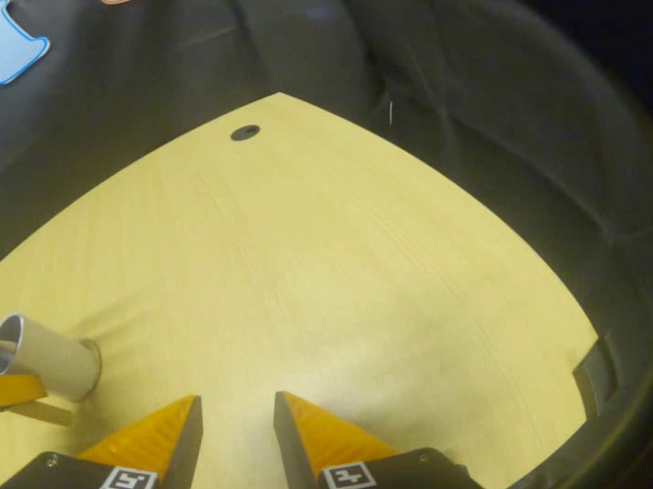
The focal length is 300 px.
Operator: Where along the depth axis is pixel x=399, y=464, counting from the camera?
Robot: 7.1 cm.
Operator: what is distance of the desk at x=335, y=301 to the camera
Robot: 25.8 cm.
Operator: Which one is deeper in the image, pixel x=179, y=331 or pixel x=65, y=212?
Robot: Pixel x=65, y=212.
